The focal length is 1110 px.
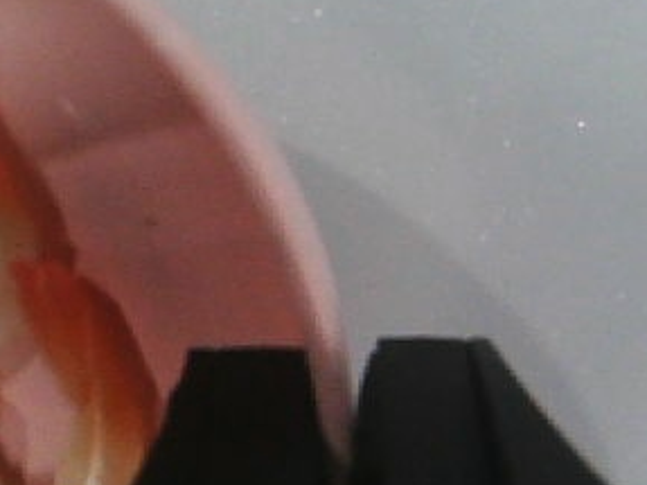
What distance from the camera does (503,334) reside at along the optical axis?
0.17 m

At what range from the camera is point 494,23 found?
0.17 metres

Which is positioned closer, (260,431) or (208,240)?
(260,431)

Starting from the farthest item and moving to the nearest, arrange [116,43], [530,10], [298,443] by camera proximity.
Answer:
[530,10] > [116,43] > [298,443]

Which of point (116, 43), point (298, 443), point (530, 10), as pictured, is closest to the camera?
point (298, 443)

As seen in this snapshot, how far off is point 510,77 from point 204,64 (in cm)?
5.0

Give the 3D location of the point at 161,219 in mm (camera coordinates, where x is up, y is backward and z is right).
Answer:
(3, -158, -23)

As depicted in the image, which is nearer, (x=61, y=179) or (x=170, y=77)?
(x=61, y=179)

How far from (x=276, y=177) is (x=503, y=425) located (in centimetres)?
9.0

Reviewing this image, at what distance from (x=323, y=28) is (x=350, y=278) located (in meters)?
0.04

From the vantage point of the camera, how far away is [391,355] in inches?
4.38

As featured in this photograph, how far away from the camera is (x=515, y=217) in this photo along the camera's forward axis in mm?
173

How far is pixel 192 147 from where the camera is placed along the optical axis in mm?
152

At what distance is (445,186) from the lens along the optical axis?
0.575 feet

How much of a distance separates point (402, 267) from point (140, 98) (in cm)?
5.2

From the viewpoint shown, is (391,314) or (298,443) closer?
(298,443)

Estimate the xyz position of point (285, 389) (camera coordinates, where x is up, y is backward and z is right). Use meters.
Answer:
(-0.014, -0.106, -0.004)

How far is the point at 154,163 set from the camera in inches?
6.10

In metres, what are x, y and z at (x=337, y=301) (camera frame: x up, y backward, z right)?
(-0.009, -0.181, 0.002)

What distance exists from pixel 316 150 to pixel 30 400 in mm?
59

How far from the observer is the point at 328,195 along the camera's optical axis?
0.18m

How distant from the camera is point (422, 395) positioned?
4.15 inches
